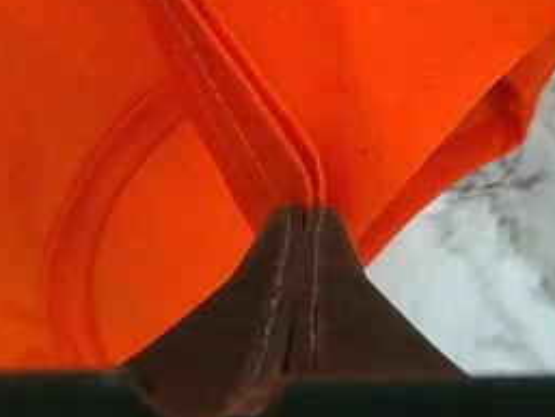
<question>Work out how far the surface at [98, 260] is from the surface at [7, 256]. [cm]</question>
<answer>Approximately 2.7 cm</answer>
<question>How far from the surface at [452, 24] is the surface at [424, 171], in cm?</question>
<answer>Approximately 4.8 cm</answer>
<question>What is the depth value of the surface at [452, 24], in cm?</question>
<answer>Approximately 22.2 cm</answer>
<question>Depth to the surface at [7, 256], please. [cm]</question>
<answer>Approximately 26.7 cm</answer>
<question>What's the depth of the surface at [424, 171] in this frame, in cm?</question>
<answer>Approximately 25.1 cm</answer>
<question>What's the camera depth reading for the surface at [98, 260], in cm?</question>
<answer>Approximately 27.0 cm</answer>
